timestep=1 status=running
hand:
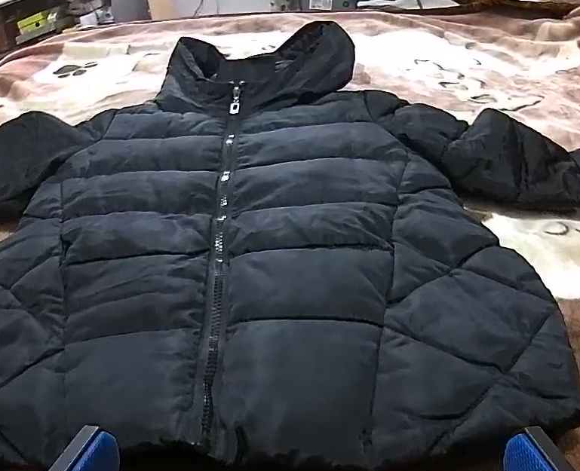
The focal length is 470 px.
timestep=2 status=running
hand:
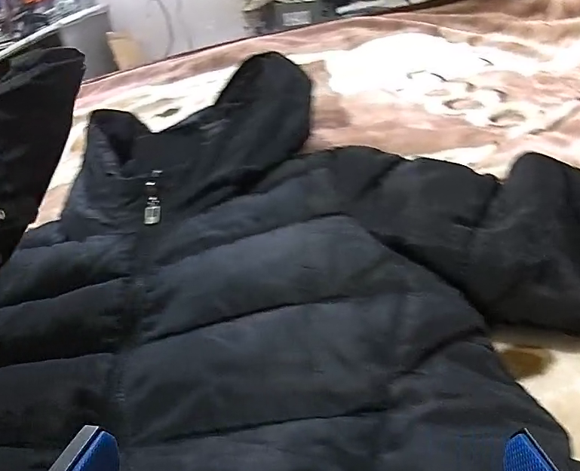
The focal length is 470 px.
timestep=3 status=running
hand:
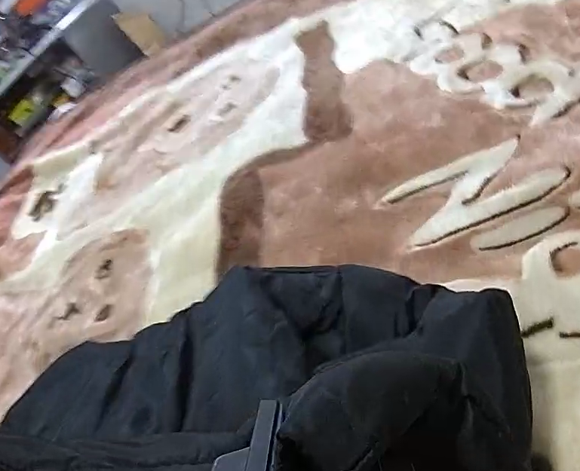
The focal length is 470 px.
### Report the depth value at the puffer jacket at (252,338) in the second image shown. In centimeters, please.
25.7 cm

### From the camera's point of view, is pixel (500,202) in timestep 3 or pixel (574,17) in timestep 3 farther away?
Pixel (574,17) in timestep 3

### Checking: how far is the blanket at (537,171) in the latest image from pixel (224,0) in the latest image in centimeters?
165.7 cm

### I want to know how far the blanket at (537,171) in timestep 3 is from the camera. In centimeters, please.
32.6 cm

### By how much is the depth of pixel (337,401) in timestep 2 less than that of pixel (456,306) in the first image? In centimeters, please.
7.5 cm

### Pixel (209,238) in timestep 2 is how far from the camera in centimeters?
35.1 cm

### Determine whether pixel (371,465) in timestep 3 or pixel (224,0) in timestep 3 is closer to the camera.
Pixel (371,465) in timestep 3

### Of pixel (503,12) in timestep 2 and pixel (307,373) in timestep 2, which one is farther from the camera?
Pixel (503,12) in timestep 2

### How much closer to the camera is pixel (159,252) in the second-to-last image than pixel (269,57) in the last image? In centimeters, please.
35.0 cm

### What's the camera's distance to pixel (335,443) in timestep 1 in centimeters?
22.0 cm

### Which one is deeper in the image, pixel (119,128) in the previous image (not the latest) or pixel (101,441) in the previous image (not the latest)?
Pixel (119,128) in the previous image (not the latest)

